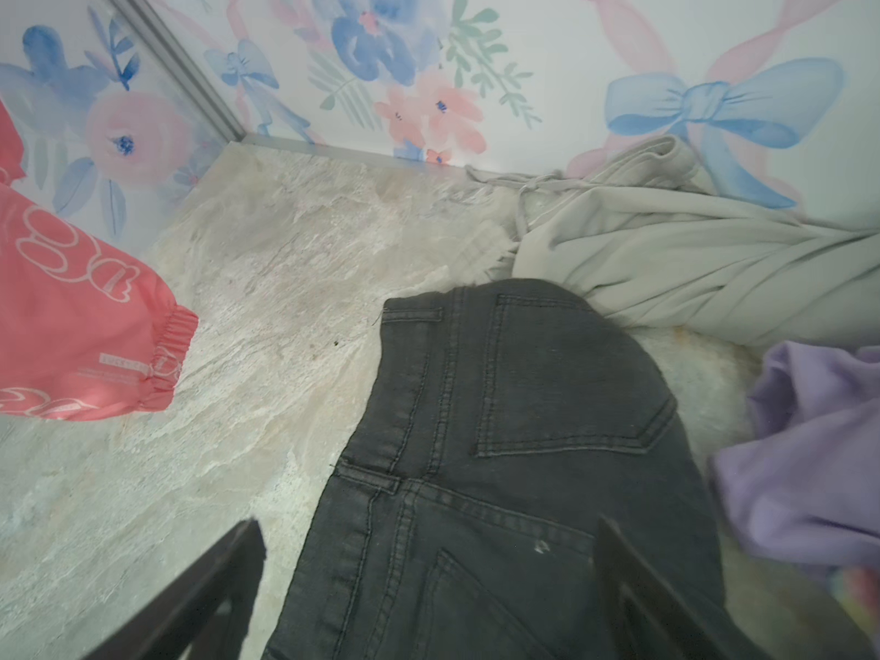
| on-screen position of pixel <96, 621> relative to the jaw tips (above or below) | below |
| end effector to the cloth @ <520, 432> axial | 13.8 cm |
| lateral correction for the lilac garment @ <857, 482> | right |
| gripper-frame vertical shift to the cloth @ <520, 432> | down by 8.9 cm |
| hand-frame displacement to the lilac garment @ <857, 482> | right by 20.3 cm, down by 5.0 cm, forward by 6.1 cm |
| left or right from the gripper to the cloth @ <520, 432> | right |
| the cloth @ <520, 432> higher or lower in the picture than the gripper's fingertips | higher |
